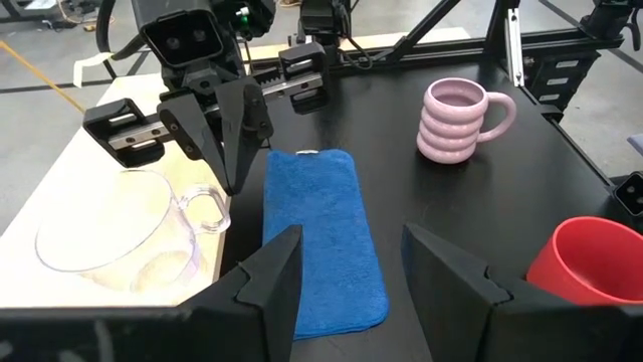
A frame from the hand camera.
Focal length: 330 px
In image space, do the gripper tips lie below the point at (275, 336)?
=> no
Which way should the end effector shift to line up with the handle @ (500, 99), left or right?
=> right
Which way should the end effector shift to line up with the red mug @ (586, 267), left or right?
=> right
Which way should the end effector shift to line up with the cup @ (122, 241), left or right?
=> left
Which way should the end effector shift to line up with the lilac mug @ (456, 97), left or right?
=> right
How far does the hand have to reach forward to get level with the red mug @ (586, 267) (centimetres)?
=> 20.2 centimetres
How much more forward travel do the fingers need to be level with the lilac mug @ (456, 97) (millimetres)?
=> 402 millimetres
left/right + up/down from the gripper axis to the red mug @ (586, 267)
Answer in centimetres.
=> right by 27.4 centimetres, down by 14.9 centimetres
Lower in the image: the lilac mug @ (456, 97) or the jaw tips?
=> the jaw tips
